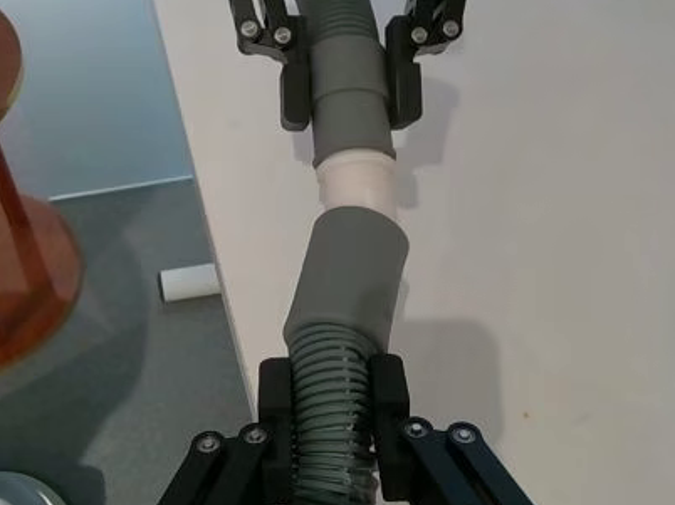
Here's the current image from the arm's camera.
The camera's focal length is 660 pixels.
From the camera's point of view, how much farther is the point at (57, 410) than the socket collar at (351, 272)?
82.4 cm
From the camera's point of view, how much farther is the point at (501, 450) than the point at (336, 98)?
6.9 cm
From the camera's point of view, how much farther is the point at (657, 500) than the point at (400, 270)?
8.7 cm
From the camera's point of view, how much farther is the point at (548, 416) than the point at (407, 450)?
13.5 cm
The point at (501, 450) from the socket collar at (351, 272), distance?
13.9 cm
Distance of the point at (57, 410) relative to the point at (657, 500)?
92.5 cm
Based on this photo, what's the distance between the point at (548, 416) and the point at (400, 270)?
14.1 cm
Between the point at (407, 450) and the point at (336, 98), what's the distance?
10.5 cm
